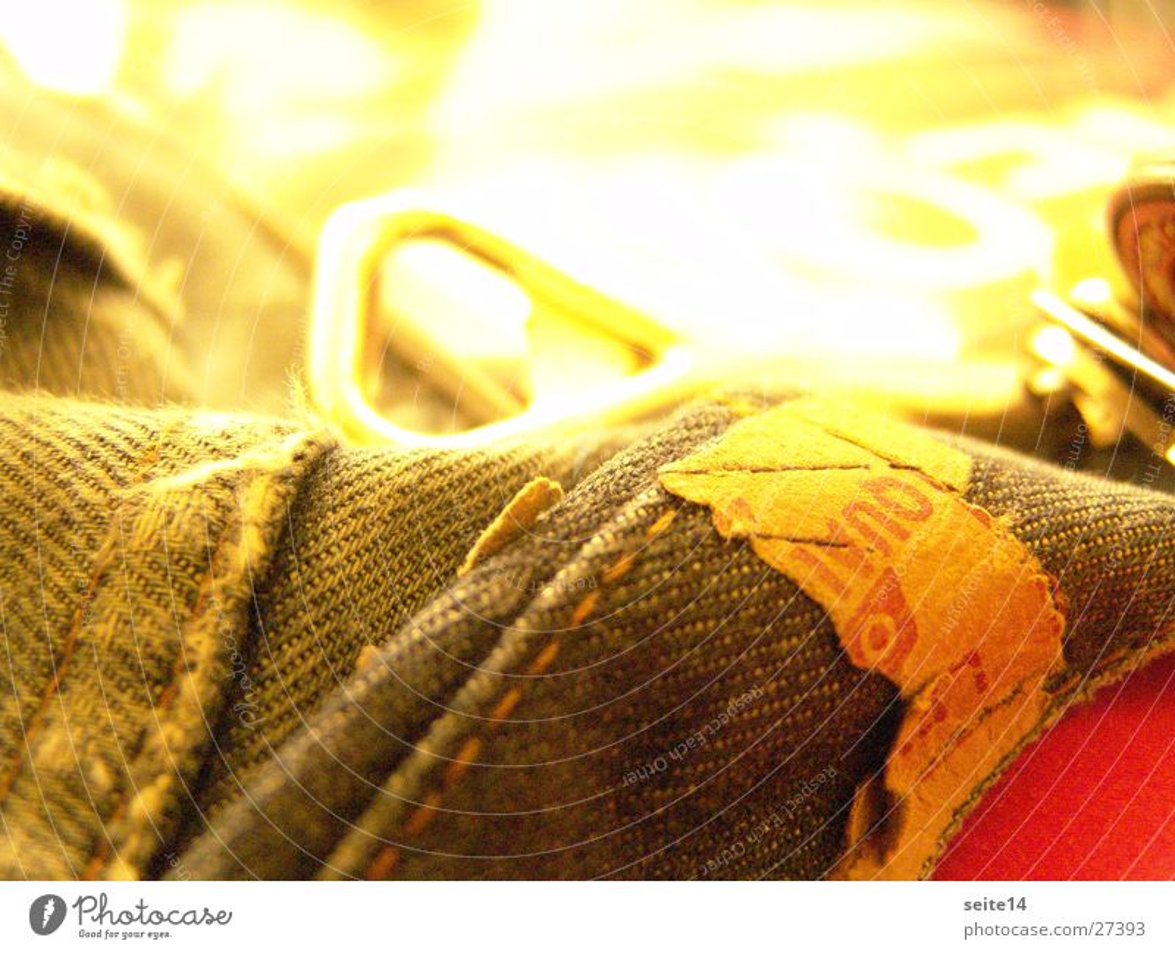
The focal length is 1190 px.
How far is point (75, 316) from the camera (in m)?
0.161
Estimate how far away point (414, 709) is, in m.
0.105
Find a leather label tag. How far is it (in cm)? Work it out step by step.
Location: (893, 598)
Endpoints: (792, 404), (986, 778)
Apparent span = sqrt((986 - 792)**2 + (778 - 404)**2) = 421 px
Physical span ~ 4.2 cm
Distance from the camera = focal length * physical span / apparent span = 1190 * 4.2 / 421 = 11.9 cm
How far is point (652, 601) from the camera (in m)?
0.109
